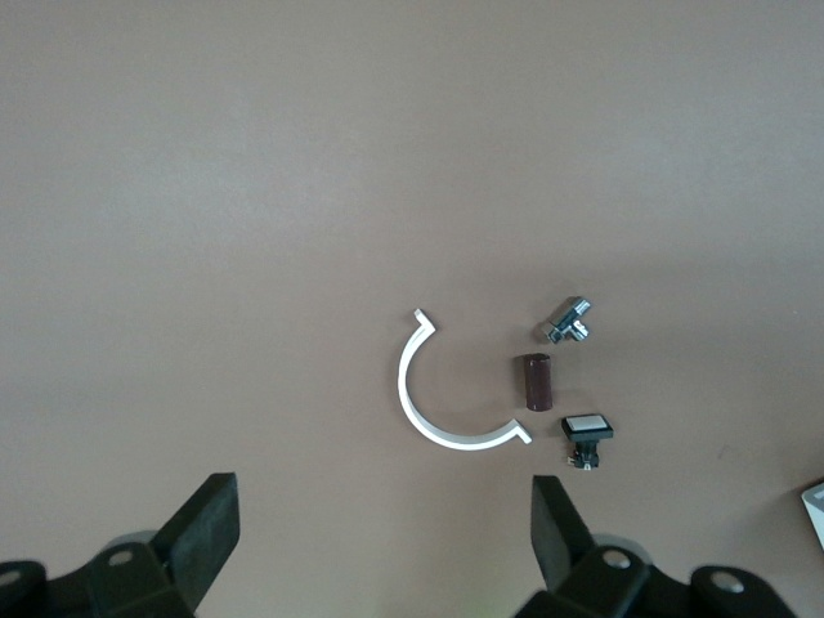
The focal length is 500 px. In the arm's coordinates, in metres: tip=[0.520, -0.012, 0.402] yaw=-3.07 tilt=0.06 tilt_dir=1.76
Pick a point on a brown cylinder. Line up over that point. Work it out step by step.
Brown cylinder: pixel (536, 363)
Where the gripper would land: (404, 317)
Gap right in the image ≈ 0.145 m
Gap up in the image ≈ -0.052 m
Image right, in the arm's axes = (cos(yaw), sin(yaw)) = (cos(-3.07), sin(-3.07)) = (-0.997, -0.072)
Image up, in the arm's axes = (-sin(yaw), cos(yaw)) = (0.072, -0.997)
Move = gap right × image right + gap up × image up = 0.145 × (-0.997, -0.072) + (-0.052) × (0.072, -0.997) = (-0.148, 0.041) m
Target = tip + move = (0.520, -0.012) + (-0.148, 0.041) = (0.372, 0.029) m
Length of the move = √((-0.148)² + 0.041²) = 0.154 m
Lined up to begin with (within 0.02 m)? 0.154 ≥ 0.02, so no
